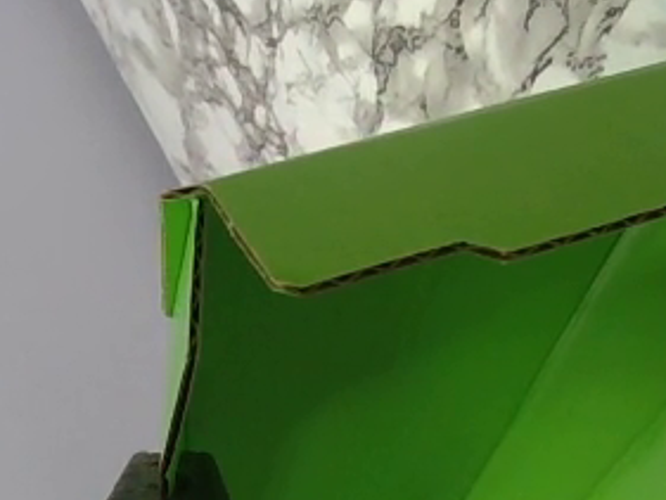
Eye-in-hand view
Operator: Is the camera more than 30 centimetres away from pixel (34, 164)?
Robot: Yes.
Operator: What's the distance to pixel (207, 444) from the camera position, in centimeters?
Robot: 15.4 centimetres.
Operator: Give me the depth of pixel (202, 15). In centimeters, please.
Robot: 44.0 centimetres.
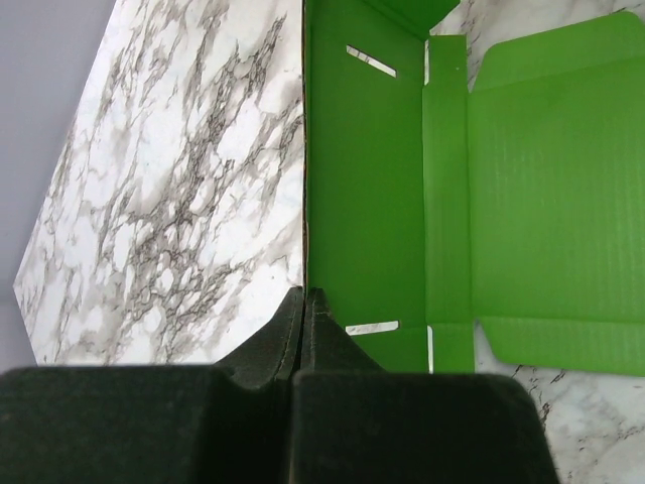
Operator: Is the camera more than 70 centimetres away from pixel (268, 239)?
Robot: No.
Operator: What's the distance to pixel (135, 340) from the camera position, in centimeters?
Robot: 40.5 centimetres.
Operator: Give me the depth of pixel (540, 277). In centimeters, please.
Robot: 18.1 centimetres.
